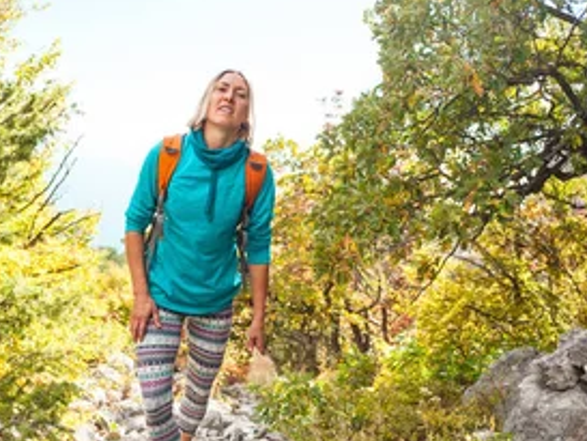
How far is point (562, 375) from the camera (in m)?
5.691
